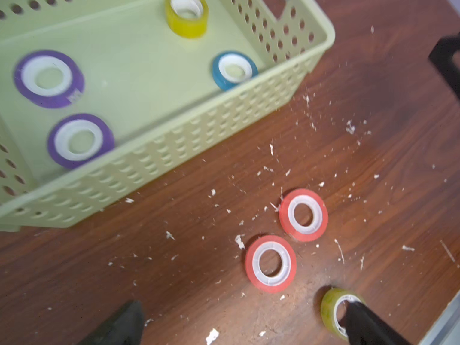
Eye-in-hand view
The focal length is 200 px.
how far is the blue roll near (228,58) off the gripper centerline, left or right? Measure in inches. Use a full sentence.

The lateral shift required before the jaws line up with the blue roll near (228,58) is 0.8in left.

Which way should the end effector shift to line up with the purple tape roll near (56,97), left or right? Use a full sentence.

Compared with the jaws, the purple tape roll near (56,97) is off to the left.

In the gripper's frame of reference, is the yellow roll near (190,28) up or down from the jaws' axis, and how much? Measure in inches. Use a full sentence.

The gripper's vertical error to the yellow roll near (190,28), expressed in its own frame, is 5.4in up.

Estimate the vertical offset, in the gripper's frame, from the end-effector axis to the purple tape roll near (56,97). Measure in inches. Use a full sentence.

For the arm to point straight at the purple tape roll near (56,97), its up/down shift in the gripper's frame is 2.9in up.

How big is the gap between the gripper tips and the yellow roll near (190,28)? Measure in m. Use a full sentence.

The straight-line distance between the gripper tips and the yellow roll near (190,28) is 0.284m.

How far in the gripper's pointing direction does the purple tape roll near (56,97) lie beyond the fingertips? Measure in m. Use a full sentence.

In the gripper's forward direction, the gap from the tips to the purple tape roll near (56,97) measures 0.151m.

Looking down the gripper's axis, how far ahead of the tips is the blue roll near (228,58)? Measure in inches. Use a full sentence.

Measured along the approach axis, the fingertips are short of the blue roll near (228,58) by 9.0in.

